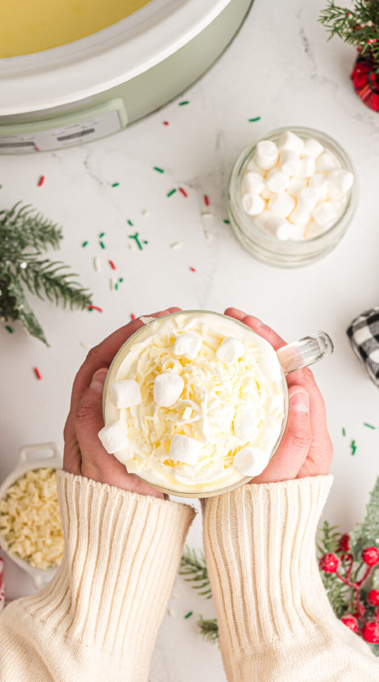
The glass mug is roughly 0.084m across.
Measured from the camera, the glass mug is 0.405m away.
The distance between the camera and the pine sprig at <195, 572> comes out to 0.519m.
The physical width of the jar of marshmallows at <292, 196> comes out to 0.075m.
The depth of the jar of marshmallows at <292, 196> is 0.494m.
